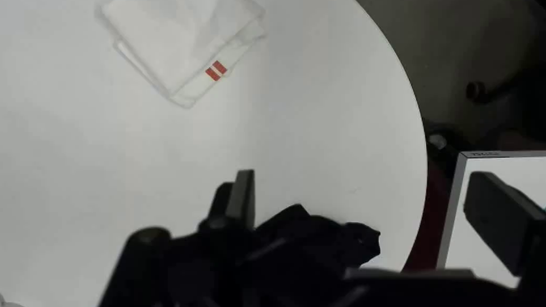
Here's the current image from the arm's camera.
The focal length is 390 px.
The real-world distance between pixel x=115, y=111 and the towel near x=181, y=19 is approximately 170 mm.
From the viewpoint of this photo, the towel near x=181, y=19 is 536 mm away.
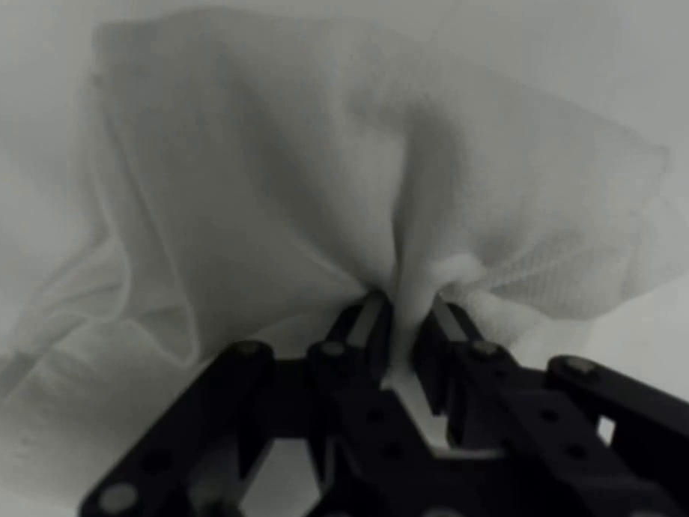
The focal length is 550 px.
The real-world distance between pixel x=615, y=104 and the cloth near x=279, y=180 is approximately 94 mm.
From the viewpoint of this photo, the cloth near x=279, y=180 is 145 mm away.
